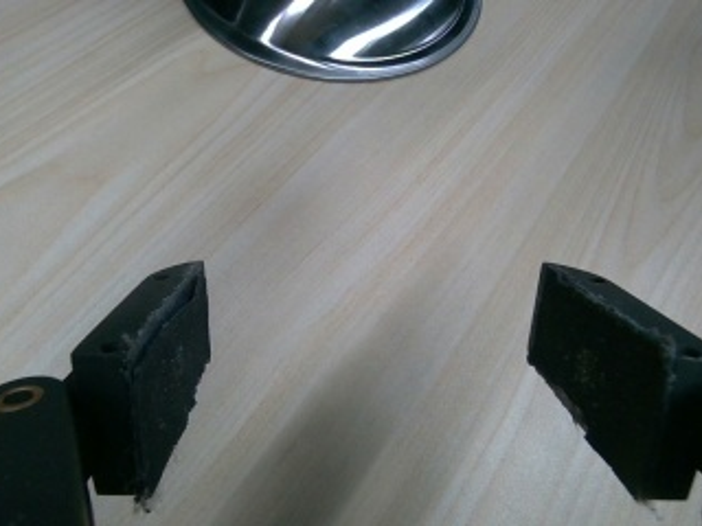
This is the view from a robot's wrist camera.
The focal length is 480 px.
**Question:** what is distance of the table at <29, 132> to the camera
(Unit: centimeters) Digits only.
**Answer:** 16.6

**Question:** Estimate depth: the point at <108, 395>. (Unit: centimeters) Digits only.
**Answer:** 6.4

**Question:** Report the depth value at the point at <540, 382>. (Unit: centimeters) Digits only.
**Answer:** 15.5

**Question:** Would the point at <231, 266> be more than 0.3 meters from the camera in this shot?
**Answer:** No

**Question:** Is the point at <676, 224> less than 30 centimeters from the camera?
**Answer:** Yes

